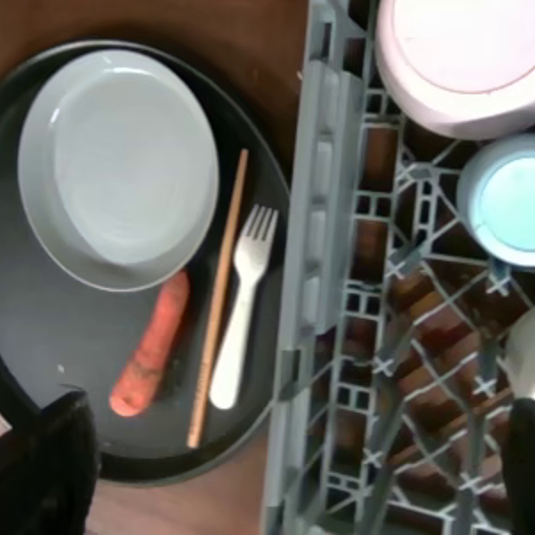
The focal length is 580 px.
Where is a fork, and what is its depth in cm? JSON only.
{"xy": [255, 242], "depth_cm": 42.1}
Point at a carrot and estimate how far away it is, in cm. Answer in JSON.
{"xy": [132, 393], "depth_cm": 44.7}
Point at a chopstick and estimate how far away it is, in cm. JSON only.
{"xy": [244, 160], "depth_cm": 42.5}
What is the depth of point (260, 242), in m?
0.42
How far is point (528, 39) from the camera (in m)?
0.27
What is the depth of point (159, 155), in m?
0.45
